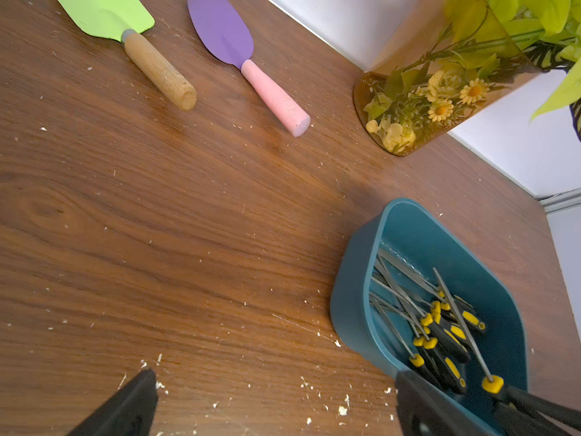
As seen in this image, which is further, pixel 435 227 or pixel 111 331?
pixel 435 227

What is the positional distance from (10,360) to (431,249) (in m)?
0.400

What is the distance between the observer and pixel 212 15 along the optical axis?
30.4 centimetres

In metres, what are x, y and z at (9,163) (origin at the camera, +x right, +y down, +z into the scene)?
(-0.206, -0.038, 0.167)

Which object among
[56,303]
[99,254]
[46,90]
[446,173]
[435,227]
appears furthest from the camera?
[446,173]

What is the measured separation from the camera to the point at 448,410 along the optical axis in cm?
6.8

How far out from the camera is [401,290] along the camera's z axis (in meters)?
0.302

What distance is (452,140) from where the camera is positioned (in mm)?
545

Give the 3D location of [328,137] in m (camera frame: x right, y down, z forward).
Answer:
(0.051, -0.102, 0.351)

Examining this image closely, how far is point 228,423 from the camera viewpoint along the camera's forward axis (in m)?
0.180

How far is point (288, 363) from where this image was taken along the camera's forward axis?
0.220m

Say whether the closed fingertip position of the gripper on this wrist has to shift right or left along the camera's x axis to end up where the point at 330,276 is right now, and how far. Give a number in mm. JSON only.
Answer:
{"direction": "right", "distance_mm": 51}

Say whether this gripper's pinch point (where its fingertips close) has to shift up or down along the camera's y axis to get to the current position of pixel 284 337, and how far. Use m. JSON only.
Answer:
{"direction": "down", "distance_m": 0.049}

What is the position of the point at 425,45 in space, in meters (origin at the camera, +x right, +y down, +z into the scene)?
(0.159, -0.190, 0.320)

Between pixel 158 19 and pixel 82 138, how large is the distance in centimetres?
16.3

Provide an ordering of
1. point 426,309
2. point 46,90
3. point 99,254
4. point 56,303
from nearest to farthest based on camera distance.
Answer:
point 56,303 < point 99,254 < point 46,90 < point 426,309

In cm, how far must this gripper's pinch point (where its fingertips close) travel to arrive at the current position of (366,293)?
13.3

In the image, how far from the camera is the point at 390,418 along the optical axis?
25.4 centimetres

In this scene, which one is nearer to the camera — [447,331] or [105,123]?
[105,123]

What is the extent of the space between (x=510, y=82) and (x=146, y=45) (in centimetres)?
37.7

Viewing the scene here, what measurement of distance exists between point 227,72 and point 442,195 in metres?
0.397

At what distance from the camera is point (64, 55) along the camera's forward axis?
0.698 ft

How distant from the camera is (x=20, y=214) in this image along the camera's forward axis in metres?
0.160

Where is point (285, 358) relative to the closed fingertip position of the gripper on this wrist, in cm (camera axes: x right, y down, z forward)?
(0.2, 6.5, 13.0)

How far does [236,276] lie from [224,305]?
0.027 meters

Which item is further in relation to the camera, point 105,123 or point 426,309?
point 426,309

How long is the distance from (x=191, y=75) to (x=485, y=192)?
591 millimetres
